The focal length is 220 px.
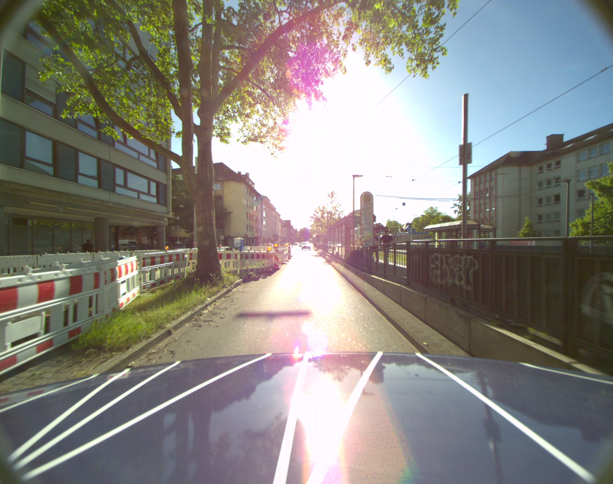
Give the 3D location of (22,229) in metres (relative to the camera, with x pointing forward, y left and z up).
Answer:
(11.17, 14.79, 0.78)

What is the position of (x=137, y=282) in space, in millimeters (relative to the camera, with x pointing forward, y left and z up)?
(5432, 4291, -957)

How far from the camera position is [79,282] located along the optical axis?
14.1 feet

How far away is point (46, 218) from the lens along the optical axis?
11787mm

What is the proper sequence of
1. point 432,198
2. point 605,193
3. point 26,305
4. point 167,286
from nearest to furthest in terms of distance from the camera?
point 26,305 < point 167,286 < point 432,198 < point 605,193

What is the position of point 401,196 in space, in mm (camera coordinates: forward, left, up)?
(23440, -10194, 5219)

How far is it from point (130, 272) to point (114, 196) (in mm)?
11712

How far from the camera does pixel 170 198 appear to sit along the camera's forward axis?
18.2m

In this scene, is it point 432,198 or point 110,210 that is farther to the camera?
point 432,198

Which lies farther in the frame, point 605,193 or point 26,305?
point 605,193

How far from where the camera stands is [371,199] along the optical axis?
28.0 ft

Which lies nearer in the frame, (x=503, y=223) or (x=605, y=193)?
(x=605, y=193)

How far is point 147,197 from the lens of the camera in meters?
16.2

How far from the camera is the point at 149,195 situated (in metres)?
16.3

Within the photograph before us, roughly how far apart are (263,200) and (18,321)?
6311 cm

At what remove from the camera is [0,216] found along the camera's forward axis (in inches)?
332

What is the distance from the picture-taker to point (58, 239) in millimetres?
12714

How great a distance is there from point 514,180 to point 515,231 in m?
10.4

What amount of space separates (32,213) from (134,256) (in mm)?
4457

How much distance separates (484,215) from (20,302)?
209 ft

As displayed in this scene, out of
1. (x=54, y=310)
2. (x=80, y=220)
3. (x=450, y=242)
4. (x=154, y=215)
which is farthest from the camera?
(x=450, y=242)

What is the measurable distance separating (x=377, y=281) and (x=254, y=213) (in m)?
49.1

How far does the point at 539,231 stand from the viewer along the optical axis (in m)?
44.0
